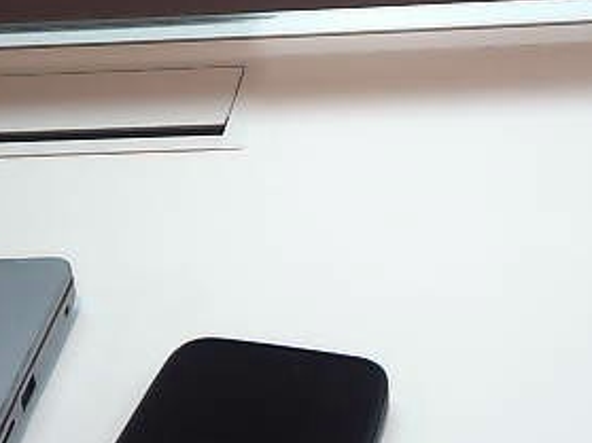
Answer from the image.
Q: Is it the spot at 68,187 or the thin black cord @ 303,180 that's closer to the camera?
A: not in view
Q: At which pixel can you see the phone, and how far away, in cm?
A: 274,395, 33.3 cm
